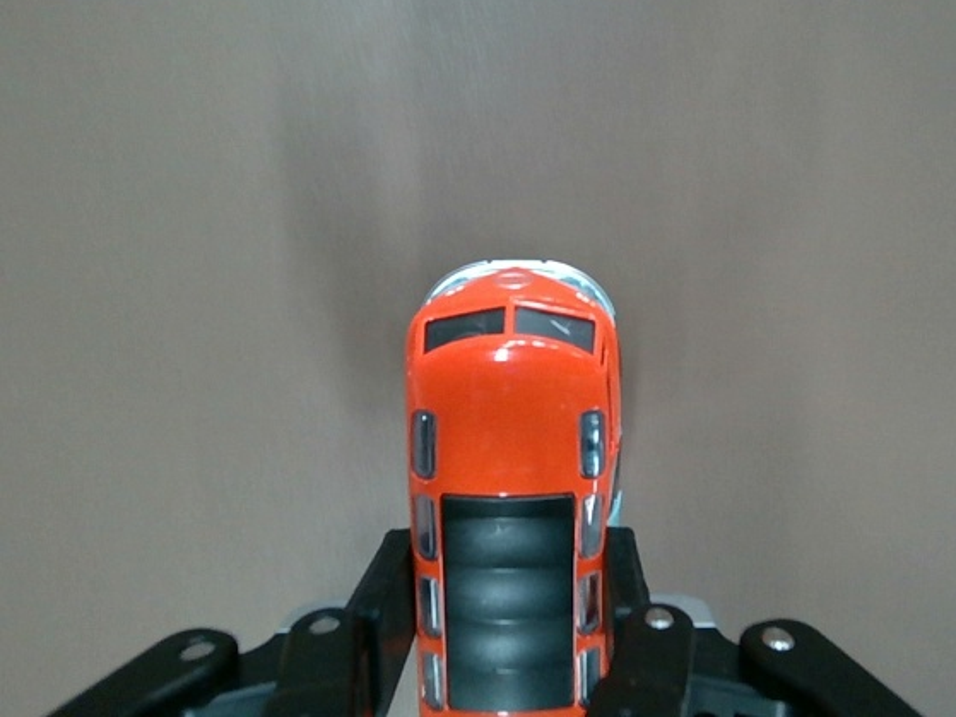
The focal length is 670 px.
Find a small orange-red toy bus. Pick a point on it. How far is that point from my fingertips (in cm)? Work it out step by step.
Where the fingertips would meet: pixel (511, 564), depth: about 16.4 cm
Small orange-red toy bus: pixel (510, 339), depth: about 12.8 cm
Forward = object depth - fingertip depth = 12.8 - 16.4 = -3.6 cm
Right of the fingertips: about 0.2 cm
Down from the fingertips: about -5.7 cm
Straight-line distance = sqrt(forward^2 + right^2 + down^2) = sqrt((-3.6)^2 + 0.2^2 + (-5.7)^2) = 6.7 cm
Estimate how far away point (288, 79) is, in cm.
16.4
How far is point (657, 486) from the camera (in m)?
0.189
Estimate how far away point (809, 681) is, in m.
0.097
